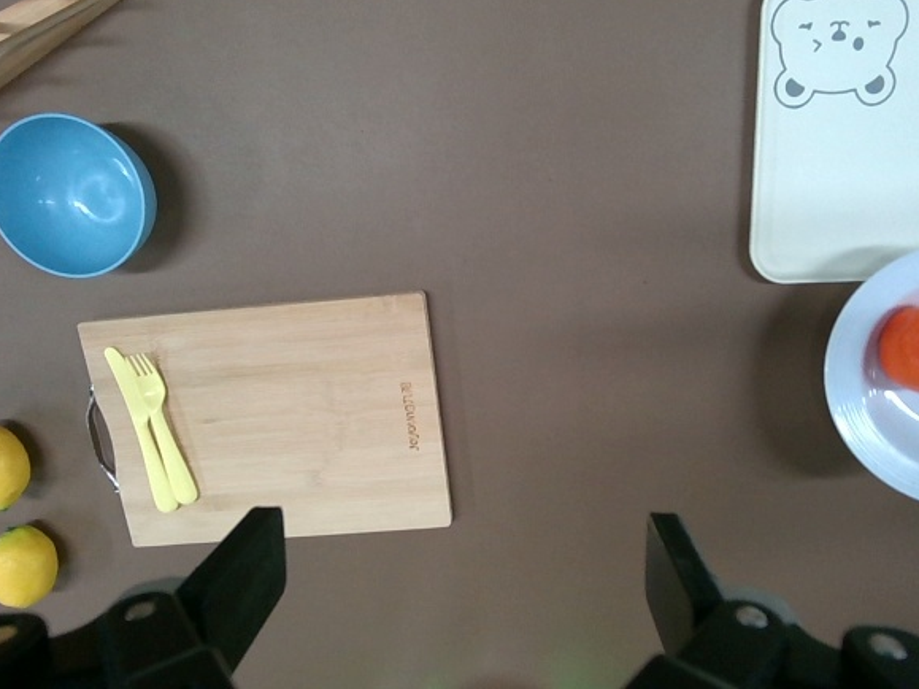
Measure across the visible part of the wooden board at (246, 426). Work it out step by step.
Real span ≈ 32.4 cm
Edges: (111, 438), (440, 409)
Span in pixels = √((440 - 111)² + (438 - 409)²) = 330 px
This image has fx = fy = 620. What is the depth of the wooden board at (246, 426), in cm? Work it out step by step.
Distance from the camera = focal length × real span / span in pixels = 620 × 32.4 / 330 = 60.9 cm
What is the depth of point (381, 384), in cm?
58.0
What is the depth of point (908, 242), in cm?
56.2
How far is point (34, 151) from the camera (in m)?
0.51
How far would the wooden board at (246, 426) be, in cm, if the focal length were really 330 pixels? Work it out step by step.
Distance from the camera = focal length × real span / span in pixels = 330 × 32.4 / 330 = 32.4 cm
